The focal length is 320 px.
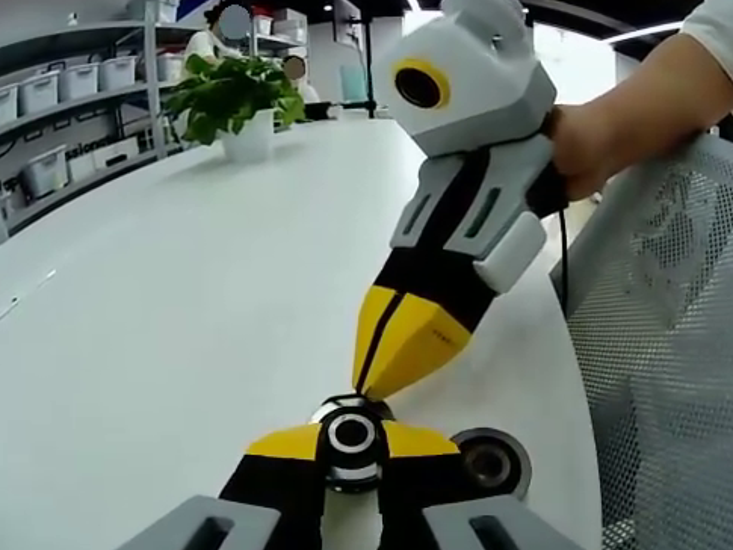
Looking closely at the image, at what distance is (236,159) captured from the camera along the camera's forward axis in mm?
742

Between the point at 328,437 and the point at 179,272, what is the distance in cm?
23.6

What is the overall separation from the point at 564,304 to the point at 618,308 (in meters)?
0.052

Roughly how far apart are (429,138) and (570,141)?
7.5 centimetres

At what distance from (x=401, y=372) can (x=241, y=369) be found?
10.5 centimetres

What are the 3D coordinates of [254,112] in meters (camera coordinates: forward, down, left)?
(0.668, -0.392, 0.268)

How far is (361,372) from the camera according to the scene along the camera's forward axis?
0.134m

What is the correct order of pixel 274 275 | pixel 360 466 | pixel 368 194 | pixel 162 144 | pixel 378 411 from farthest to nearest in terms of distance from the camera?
pixel 162 144, pixel 368 194, pixel 274 275, pixel 378 411, pixel 360 466

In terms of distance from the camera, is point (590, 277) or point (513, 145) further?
point (590, 277)

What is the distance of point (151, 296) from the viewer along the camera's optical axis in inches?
9.34

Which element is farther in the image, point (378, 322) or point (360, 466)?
point (378, 322)

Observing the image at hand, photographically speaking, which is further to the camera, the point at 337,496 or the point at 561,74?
the point at 561,74

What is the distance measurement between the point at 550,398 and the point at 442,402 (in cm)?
6.6

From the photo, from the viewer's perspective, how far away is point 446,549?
4.3cm

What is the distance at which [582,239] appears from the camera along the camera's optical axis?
24.5 centimetres

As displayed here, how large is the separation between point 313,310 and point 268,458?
152 millimetres

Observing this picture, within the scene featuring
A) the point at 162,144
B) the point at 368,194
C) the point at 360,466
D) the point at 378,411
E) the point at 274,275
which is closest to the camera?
the point at 360,466

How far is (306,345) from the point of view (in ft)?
0.639

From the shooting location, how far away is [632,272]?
0.608ft

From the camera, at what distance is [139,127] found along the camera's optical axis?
2.104 metres

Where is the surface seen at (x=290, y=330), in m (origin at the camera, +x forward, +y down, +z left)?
(0.207, 0.037, 0.050)

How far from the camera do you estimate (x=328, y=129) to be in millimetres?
1282

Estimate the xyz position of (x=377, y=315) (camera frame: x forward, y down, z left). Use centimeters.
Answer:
(14.0, 1.8, -0.5)
